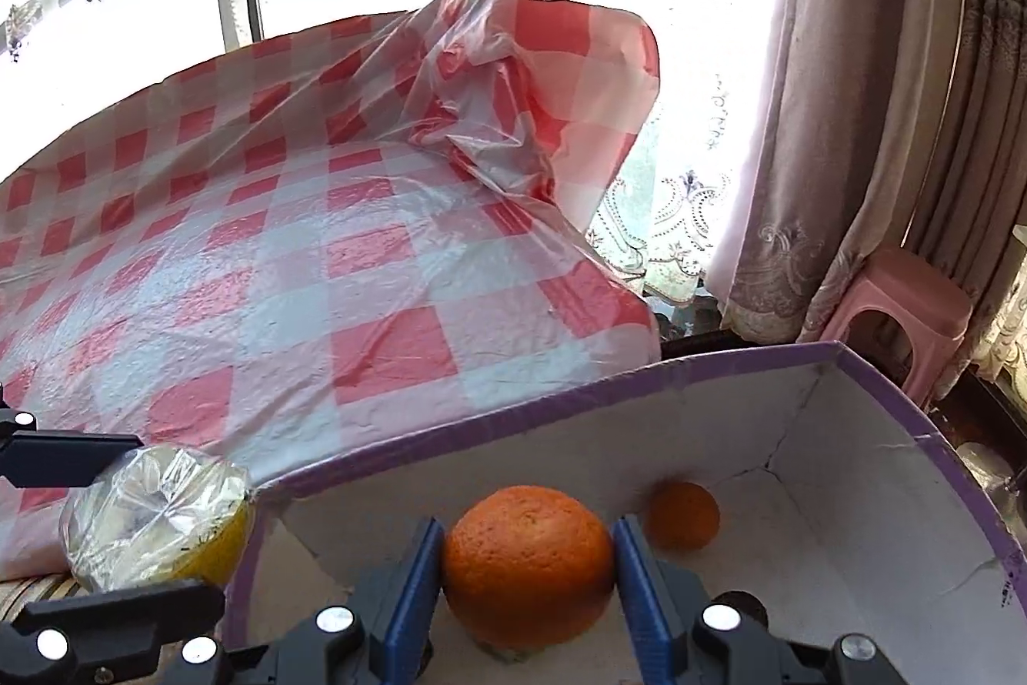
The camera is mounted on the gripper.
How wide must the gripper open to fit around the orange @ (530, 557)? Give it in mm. That'd be about 40 mm.
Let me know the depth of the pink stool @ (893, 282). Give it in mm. It's roughly 745 mm from the lens.
